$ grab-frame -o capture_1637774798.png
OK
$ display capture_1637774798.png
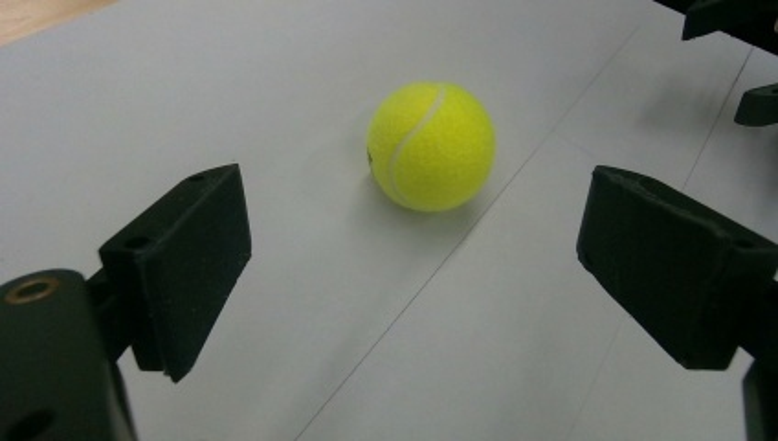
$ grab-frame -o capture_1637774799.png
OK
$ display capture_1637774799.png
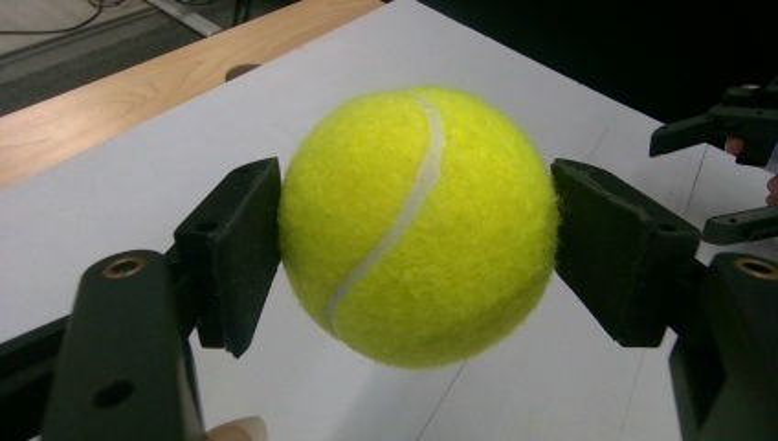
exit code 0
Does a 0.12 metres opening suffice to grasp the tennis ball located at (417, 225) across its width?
yes

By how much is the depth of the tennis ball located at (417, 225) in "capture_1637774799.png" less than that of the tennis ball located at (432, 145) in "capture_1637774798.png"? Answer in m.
0.111 metres

